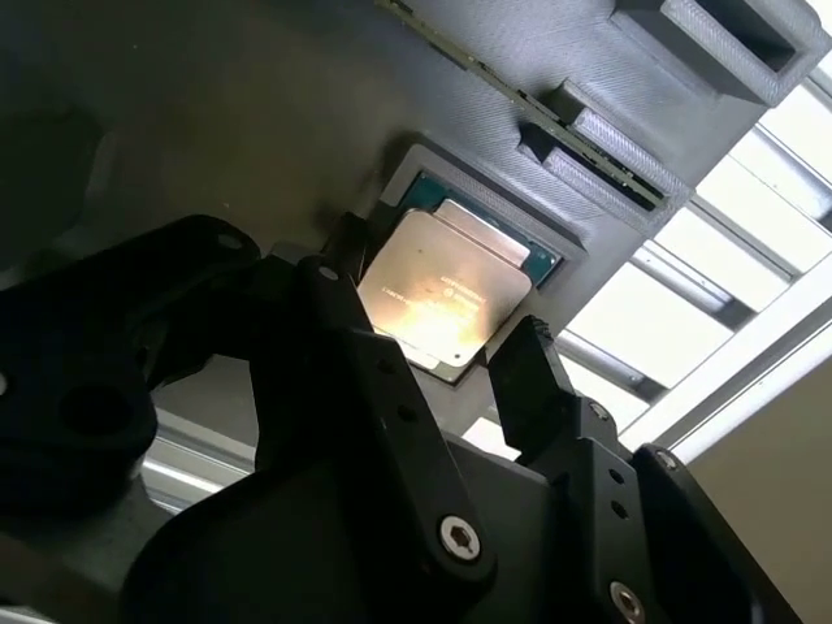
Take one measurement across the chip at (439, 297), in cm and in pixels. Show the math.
True span ≈ 4.2 cm
Opposite edges: (377, 253), (492, 334)
Apparent span = √((492 − 377)² + (334 − 253)²) = 141 px
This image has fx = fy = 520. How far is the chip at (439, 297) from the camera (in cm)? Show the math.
Distance from the camera = focal length × true span ÷ apparent span = 520 × 4.2 ÷ 141 = 15.5 cm
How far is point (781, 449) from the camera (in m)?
0.300
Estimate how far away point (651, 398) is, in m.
0.194
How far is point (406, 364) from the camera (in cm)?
9.2
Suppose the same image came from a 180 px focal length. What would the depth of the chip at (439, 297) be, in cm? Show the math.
Distance from the camera = focal length × true span ÷ apparent span = 180 × 4.2 ÷ 141 = 5.4 cm
